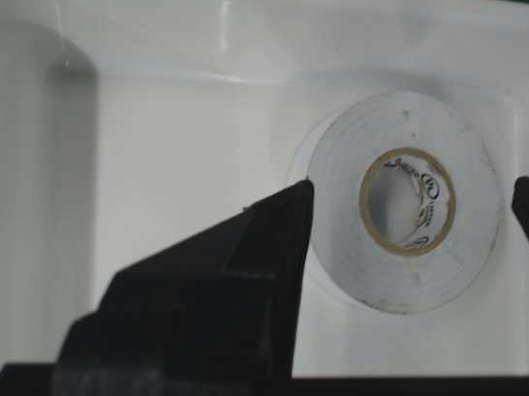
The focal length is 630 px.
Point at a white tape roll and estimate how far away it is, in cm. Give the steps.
Position in the image: (405, 224)
Edges: (400, 92), (409, 313)
Size in pixels = √((409 − 400)² + (313 − 92)²) = 221 px
True size ≈ 7.4 cm
Distance from the camera = focal length × true size / size in pixels = 630 × 7.4 / 221 = 21.1 cm
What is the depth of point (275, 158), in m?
0.226
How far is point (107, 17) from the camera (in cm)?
18.8
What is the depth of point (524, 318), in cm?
24.8
